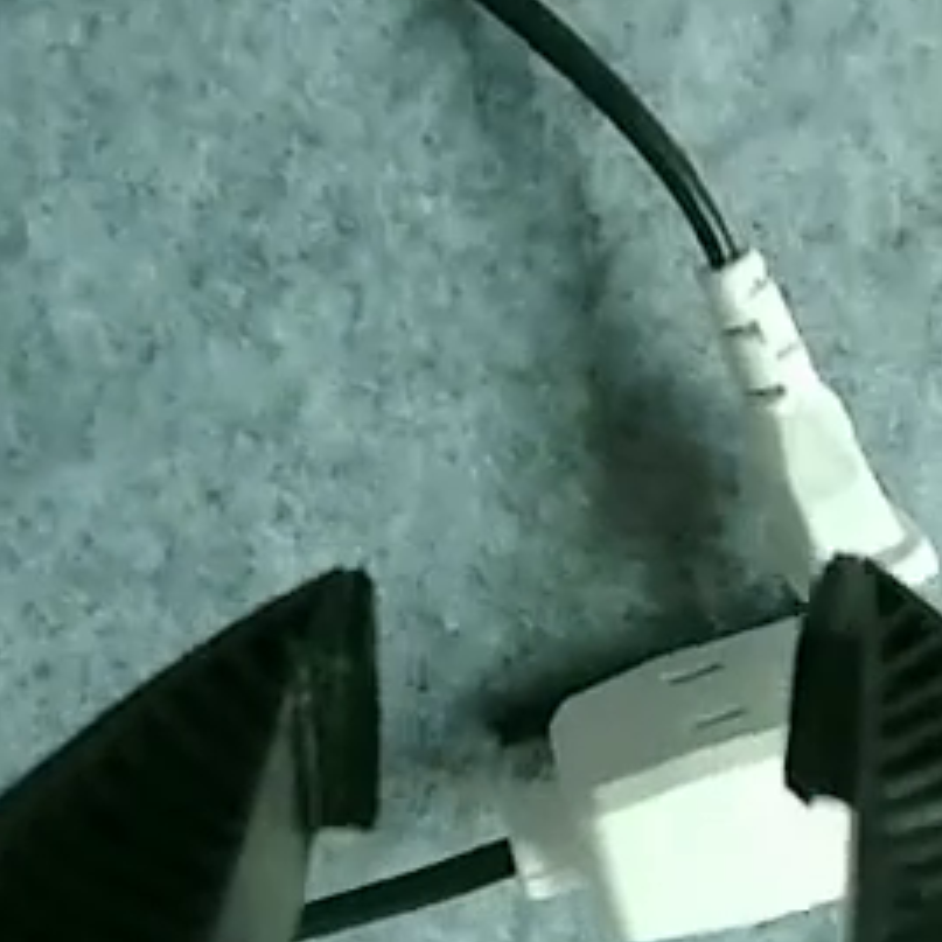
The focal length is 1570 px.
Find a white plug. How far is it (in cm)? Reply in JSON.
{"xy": [663, 810], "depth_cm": 17.6}
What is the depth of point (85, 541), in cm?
17.8
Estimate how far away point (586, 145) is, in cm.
18.0
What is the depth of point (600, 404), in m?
0.187
